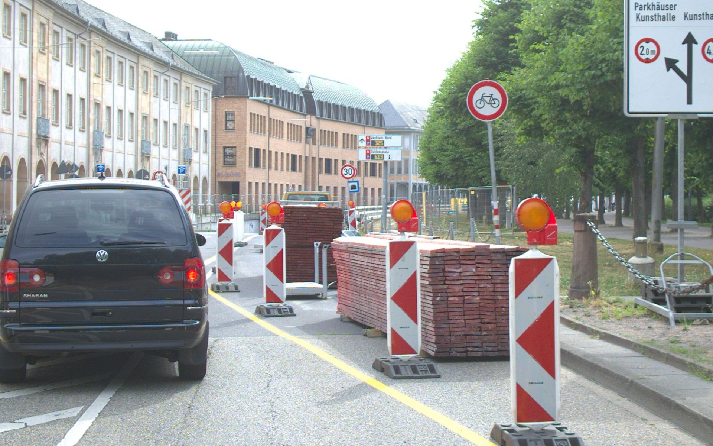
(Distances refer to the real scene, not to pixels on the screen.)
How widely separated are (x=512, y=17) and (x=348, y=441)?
48.8 meters

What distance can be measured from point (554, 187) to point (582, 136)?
29.0 feet

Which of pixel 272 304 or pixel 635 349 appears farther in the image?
pixel 272 304

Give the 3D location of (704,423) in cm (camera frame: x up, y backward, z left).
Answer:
(-132, -828, -228)

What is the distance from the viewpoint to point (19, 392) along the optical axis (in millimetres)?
10283

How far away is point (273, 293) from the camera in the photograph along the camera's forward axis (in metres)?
17.3

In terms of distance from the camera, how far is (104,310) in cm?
967

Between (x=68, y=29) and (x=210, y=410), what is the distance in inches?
2852

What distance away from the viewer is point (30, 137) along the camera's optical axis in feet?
231

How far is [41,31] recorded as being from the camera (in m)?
72.3

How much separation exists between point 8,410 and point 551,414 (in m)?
4.03

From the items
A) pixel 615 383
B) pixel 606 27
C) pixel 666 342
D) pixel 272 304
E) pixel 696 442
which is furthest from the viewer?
pixel 606 27

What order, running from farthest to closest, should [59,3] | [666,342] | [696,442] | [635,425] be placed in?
[59,3] → [666,342] → [635,425] → [696,442]

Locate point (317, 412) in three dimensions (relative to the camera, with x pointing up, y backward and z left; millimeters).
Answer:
(-1402, -9255, 265)

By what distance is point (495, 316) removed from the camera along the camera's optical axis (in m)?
11.9

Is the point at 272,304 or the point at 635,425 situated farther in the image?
the point at 272,304

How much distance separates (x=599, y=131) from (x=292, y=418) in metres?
27.6

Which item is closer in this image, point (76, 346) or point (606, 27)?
point (76, 346)

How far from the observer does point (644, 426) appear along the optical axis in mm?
8703

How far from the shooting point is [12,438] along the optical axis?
8265 mm

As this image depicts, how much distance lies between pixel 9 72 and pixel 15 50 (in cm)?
141

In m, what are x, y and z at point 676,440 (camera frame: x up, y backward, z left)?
(-1.41, -8.13, -2.06)

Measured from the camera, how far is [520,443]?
25.2 feet
